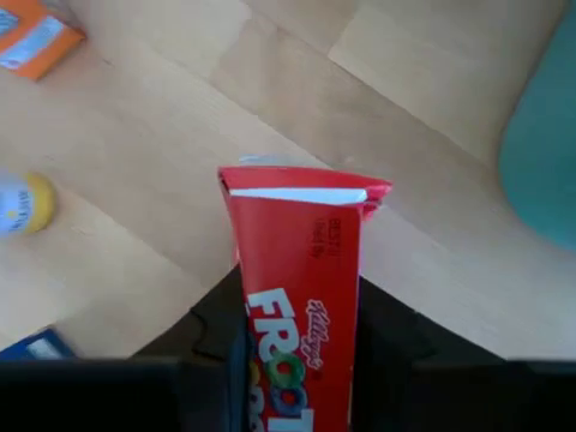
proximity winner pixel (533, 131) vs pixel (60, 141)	pixel (533, 131)
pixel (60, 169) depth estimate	0.21 m
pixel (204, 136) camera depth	0.21 m
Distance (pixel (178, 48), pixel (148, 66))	0.02 m
